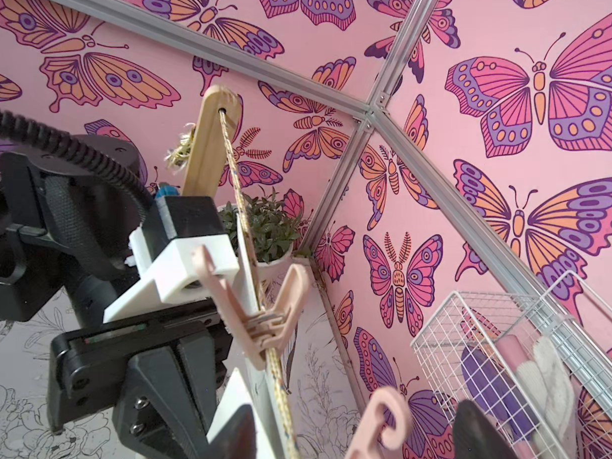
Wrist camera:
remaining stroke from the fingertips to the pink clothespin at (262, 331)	4.0cm
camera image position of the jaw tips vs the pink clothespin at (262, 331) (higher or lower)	lower
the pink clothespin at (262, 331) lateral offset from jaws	left 3.8cm
